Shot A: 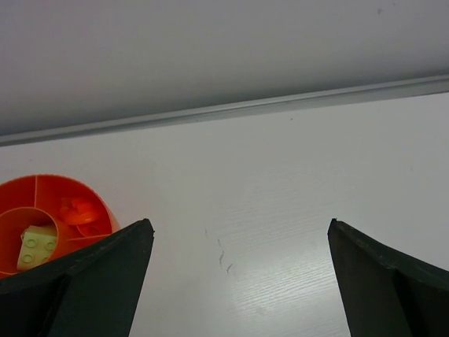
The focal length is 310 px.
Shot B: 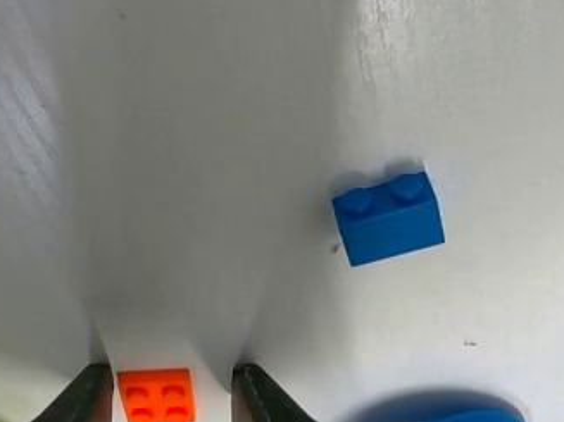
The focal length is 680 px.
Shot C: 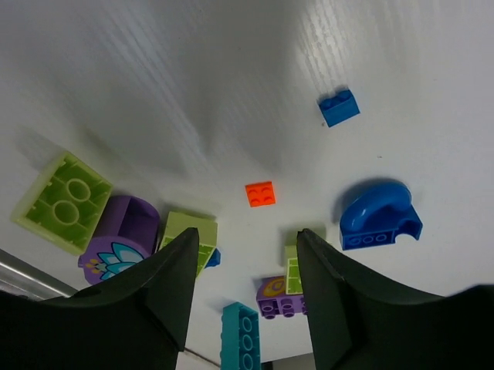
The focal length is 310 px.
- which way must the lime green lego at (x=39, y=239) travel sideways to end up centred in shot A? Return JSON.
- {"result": "right"}
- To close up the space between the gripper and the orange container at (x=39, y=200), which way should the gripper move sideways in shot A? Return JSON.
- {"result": "left"}
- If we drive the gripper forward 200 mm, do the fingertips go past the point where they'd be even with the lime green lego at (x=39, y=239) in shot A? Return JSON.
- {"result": true}
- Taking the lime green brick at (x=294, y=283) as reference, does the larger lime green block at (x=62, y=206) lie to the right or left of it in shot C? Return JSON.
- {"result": "left"}
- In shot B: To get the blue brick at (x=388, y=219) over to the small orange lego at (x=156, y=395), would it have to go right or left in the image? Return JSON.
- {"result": "left"}
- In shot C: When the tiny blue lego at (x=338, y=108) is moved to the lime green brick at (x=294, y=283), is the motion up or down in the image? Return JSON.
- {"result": "down"}
